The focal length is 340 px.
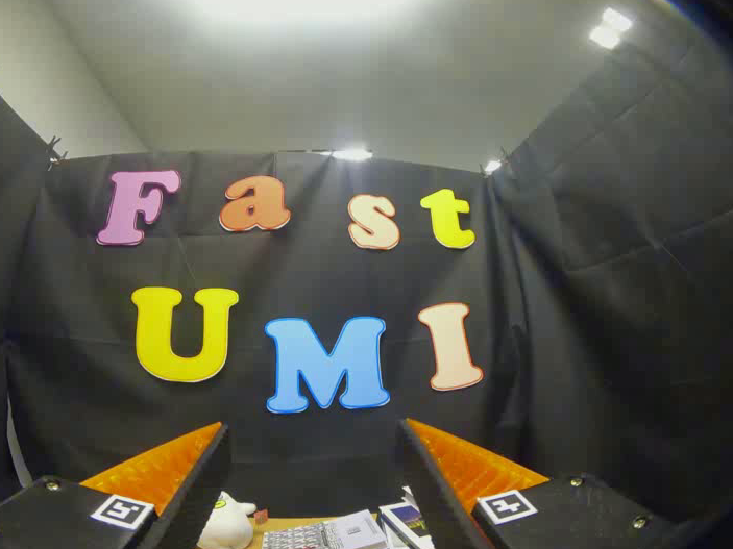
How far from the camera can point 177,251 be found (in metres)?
0.95

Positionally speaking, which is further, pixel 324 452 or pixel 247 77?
pixel 247 77

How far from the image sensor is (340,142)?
9.064 feet

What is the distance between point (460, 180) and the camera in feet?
4.17

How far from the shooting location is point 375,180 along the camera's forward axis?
1192mm

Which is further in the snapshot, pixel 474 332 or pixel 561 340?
pixel 474 332

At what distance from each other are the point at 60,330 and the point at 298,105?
7.958 feet

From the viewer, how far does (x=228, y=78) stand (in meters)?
2.03

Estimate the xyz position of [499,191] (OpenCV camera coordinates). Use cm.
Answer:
(49.2, -34.6, 114.8)

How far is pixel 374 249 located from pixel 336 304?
0.24 meters

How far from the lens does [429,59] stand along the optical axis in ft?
6.43

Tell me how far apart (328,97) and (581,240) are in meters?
2.29

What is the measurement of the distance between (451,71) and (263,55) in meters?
1.35

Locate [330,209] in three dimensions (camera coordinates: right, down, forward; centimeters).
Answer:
(-11.5, -24.5, 110.3)

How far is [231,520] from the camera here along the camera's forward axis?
45.7cm

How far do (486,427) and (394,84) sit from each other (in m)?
2.50

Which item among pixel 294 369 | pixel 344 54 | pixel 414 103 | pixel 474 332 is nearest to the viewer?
pixel 294 369

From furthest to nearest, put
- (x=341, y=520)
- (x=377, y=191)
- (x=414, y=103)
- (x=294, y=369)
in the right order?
(x=414, y=103)
(x=377, y=191)
(x=294, y=369)
(x=341, y=520)

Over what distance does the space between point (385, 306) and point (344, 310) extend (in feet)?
0.41

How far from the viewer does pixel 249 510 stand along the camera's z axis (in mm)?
516

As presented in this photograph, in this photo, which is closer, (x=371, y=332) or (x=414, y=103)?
(x=371, y=332)

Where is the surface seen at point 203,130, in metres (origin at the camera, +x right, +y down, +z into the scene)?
(-1.352, -1.475, 2.496)

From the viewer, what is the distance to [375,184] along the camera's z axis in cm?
118.3
